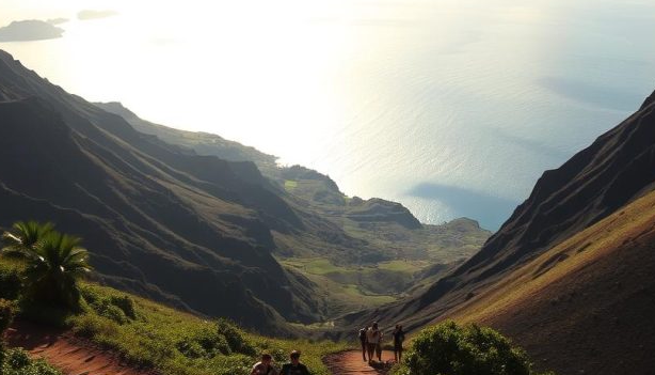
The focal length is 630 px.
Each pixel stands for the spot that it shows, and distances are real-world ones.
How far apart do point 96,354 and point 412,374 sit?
953 centimetres

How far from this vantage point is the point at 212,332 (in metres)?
23.3

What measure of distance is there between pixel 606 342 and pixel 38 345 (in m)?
47.0

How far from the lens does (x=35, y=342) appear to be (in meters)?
18.8

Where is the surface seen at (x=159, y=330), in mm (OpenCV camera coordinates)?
(-6130, 5230, 22791)

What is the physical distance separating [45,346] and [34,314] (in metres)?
2.15

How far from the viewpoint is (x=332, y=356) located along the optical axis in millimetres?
30226

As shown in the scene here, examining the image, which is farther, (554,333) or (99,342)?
(554,333)

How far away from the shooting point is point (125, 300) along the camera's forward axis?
2617 cm

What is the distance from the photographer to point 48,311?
2051 cm

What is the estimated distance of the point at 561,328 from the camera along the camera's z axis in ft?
184

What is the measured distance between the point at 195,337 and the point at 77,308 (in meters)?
4.19

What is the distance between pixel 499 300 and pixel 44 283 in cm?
6392

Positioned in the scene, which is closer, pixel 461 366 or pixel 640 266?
pixel 461 366

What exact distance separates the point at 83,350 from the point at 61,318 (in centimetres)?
242

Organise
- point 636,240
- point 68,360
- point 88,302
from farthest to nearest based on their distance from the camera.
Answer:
point 636,240, point 88,302, point 68,360

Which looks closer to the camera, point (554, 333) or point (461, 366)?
point (461, 366)

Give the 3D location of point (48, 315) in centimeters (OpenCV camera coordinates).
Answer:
(-908, 418, 2036)

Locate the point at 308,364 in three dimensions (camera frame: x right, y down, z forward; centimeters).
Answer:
(-72, 690, 2418)

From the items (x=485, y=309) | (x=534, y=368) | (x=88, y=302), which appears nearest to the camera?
(x=88, y=302)

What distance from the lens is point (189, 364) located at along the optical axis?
19.0 meters

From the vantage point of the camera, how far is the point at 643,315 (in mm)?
53100

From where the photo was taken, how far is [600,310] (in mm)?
55944
